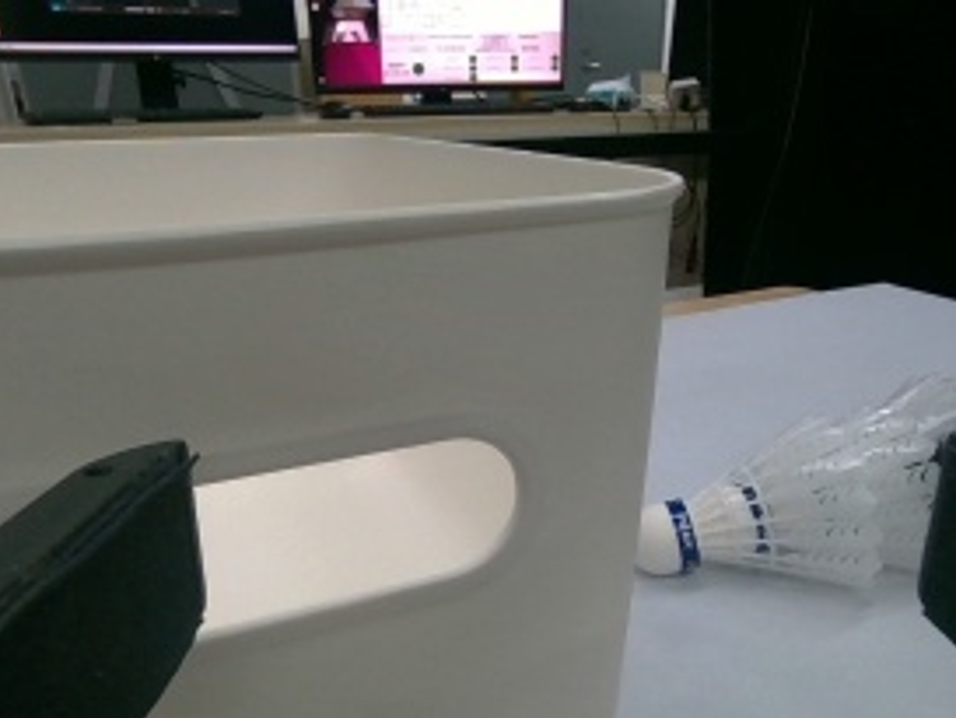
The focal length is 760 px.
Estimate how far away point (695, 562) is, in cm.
27.7
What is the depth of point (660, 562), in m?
0.276
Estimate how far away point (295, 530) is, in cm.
29.6
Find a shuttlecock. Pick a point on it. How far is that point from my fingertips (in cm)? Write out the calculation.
Where the fingertips would meet: at (545, 470), depth ~ 11.4 cm
Shuttlecock: at (807, 509), depth ~ 26.4 cm
Ahead = object depth - fingertip depth = 26.4 - 11.4 = 15.0 cm
Right of the fingertips ~ 10.4 cm
Down from the fingertips ~ 2.4 cm
Total distance = sqrt(ahead**2 + right**2 + down**2) = sqrt(15.0**2 + 10.4**2 + 2.4**2) = 18.4 cm
